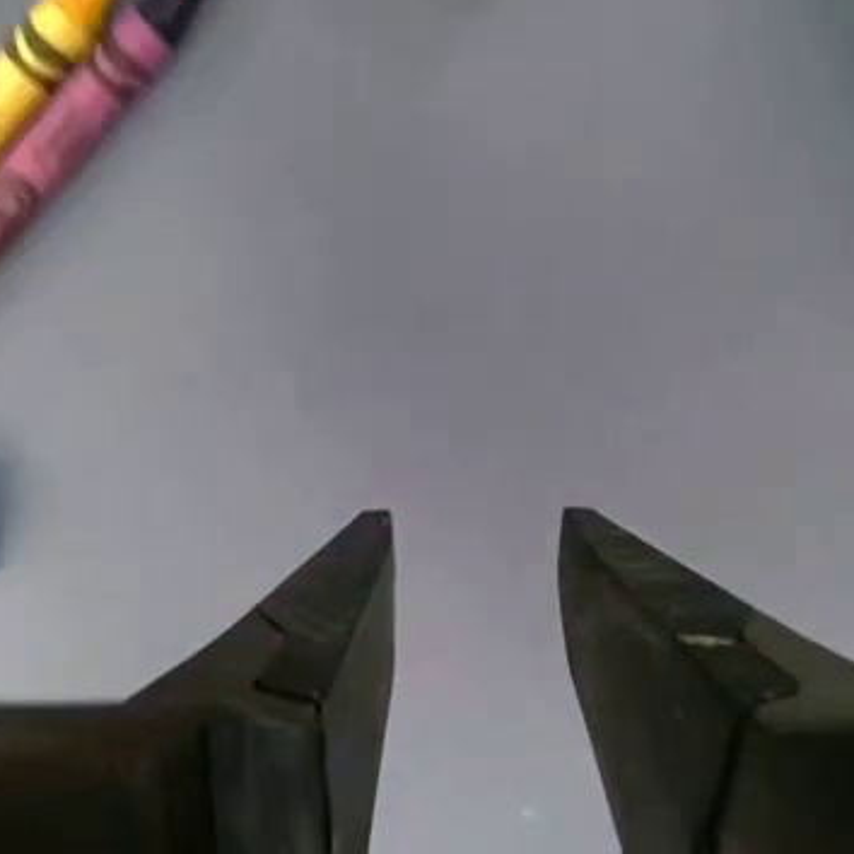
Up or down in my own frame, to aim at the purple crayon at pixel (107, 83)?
Up.
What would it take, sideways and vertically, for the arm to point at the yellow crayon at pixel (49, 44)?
Left 6.5 centimeters, up 6.7 centimeters.
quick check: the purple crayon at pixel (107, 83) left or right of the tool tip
Left.
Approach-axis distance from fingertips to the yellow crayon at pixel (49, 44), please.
Around 3.6 centimeters.
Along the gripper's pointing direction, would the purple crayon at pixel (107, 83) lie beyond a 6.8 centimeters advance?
No.
